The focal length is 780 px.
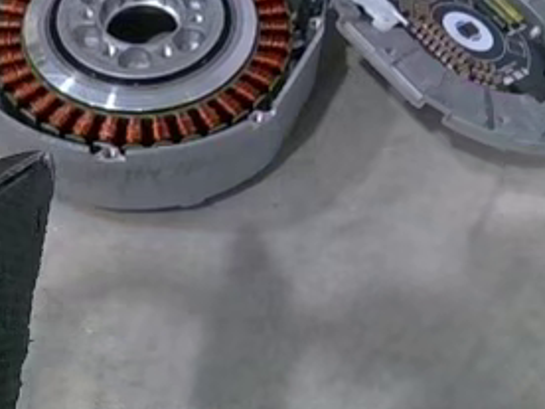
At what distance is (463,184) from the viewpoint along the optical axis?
201 mm

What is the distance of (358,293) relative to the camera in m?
0.183

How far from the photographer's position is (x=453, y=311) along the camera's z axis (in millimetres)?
183

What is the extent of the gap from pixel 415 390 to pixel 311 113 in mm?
76

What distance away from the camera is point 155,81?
0.185 metres

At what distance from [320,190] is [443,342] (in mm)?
46

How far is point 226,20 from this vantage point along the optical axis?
19.8cm

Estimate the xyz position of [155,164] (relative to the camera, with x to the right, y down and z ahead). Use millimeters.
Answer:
(-26, -9, 172)

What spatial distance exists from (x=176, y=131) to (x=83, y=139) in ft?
0.070

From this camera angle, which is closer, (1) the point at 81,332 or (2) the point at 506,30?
(1) the point at 81,332

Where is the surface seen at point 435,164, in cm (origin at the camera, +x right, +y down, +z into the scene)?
(4.2, -1.0, 20.4)

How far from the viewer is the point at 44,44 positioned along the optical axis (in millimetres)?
186

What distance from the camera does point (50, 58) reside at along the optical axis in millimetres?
184

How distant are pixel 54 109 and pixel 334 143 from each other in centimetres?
7.2

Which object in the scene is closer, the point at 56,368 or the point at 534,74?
the point at 56,368

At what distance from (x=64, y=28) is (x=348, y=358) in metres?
0.103

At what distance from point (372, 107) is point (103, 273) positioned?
0.276 ft

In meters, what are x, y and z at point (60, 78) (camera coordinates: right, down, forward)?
(-0.050, -0.030, 0.181)

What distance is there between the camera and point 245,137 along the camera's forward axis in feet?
0.583

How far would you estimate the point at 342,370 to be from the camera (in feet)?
0.569
